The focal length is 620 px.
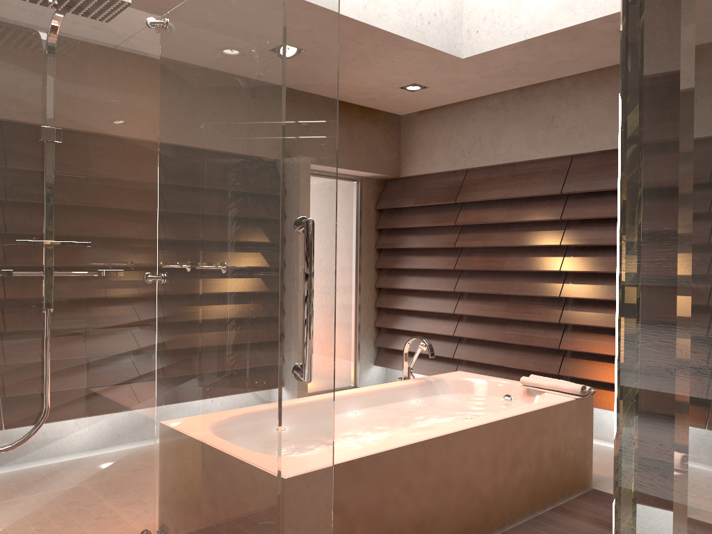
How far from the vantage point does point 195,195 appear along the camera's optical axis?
148 cm

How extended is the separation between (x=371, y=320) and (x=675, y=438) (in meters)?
5.80

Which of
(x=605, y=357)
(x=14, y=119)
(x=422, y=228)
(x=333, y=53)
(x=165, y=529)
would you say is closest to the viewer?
(x=14, y=119)

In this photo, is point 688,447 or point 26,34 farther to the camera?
point 26,34

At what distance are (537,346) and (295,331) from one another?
3.49 metres

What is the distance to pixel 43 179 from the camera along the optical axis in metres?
1.38

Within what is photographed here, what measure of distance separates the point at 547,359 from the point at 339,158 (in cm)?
238

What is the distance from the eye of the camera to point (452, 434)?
98.3 inches

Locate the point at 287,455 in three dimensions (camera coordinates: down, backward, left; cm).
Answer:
(47, -155, 17)

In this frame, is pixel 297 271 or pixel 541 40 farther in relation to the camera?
pixel 541 40

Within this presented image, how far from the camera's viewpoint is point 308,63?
1.55m

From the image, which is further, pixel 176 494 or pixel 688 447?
pixel 176 494

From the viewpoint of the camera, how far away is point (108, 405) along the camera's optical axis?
1.43 metres

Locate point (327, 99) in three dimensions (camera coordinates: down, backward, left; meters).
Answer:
(-0.43, -1.57, 0.07)

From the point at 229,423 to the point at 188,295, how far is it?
1.08 feet

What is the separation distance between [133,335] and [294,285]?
398 mm

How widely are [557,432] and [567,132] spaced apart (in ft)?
7.95

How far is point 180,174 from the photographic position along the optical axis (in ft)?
4.81

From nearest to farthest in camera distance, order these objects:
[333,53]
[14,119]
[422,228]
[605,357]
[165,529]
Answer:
[14,119]
[165,529]
[333,53]
[605,357]
[422,228]

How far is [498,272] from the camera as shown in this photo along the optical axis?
5.01 meters

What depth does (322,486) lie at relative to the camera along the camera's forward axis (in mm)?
1576

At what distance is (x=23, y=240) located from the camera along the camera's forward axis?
4.50ft

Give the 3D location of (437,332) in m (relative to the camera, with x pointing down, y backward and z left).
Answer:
(0.57, -5.37, -0.71)
